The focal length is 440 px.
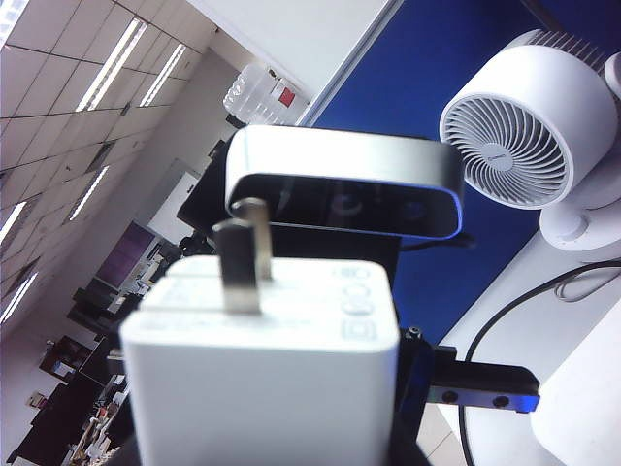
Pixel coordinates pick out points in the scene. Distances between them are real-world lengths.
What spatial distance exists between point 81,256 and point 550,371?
22.235 feet

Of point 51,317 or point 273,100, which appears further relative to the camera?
point 51,317

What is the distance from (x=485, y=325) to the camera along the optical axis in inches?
27.07

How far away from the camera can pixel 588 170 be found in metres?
0.529

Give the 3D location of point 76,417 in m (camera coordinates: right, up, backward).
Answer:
(-2.008, -1.560, -3.704)

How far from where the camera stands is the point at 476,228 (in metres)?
0.726

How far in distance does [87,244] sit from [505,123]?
6.706m

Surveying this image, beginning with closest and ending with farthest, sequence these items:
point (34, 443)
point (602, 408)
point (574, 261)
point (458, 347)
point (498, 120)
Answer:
point (602, 408) → point (498, 120) → point (574, 261) → point (458, 347) → point (34, 443)

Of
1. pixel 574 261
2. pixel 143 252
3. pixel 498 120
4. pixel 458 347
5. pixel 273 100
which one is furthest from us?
pixel 143 252

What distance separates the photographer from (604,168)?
57.9cm

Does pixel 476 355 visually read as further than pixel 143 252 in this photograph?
No

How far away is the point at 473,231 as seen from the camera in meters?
0.722

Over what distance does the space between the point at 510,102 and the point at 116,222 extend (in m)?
6.535

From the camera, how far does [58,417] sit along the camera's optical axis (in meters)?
3.657

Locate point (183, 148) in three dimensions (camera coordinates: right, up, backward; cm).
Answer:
(-186.9, 117.8, -624.5)

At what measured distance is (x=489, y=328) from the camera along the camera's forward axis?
68.0 cm

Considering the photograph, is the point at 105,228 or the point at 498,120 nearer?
the point at 498,120

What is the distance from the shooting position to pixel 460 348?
71.4 centimetres

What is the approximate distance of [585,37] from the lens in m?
0.644

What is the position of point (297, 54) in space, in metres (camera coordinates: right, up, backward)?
(-0.067, 0.630, -1.579)

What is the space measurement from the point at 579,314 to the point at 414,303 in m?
0.247

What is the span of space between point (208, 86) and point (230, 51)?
1.828 feet

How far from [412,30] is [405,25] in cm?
1.4
